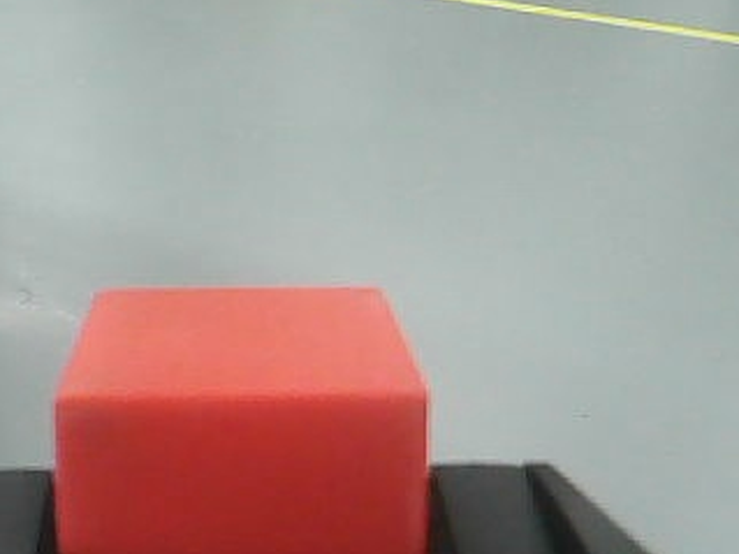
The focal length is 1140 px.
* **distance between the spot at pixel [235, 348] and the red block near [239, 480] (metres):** 0.028
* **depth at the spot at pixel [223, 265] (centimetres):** 202.6
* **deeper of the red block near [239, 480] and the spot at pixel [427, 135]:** spot at pixel [427, 135]
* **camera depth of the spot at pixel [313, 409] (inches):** 4.5
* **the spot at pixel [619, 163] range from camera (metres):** 2.410
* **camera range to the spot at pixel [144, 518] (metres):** 0.129
